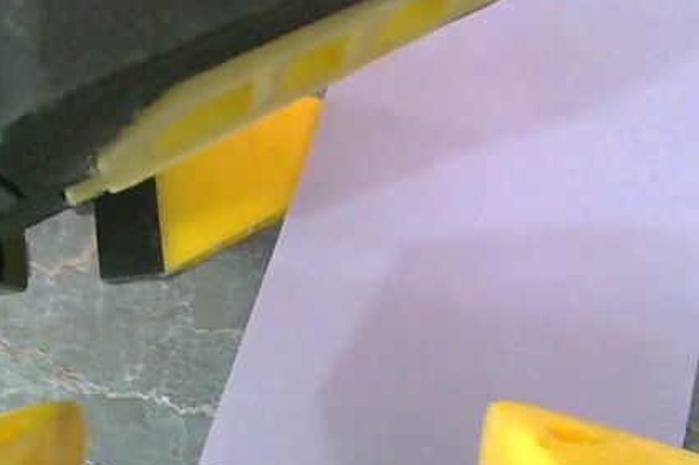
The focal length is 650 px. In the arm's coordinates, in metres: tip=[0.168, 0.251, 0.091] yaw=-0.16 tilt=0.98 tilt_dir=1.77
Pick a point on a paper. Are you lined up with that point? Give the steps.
Paper: at (504, 224)
Where the gripper would land if it went straight down: (435, 456)
Error right in the image ≈ 0.025 m
Error up in the image ≈ 0.057 m
Image right, in the arm's axes = (cos(yaw), sin(yaw)) = (cos(-0.16), sin(-0.16)) = (0.987, -0.159)
Image up, in the arm's axes = (-sin(yaw), cos(yaw)) = (0.159, 0.987)
Move = error right * image right + error up * image up = 0.025 * (0.987, -0.159) + 0.057 * (0.159, 0.987) = (0.034, 0.052) m
Goal = tip + move = (0.168, 0.251) + (0.034, 0.052) = (0.202, 0.303) m
Distance to move = sqrt(0.034^2 + 0.052^2) = 0.062 m
Lined up (within 0.02 m)? 0.062 >= 0.02, so no
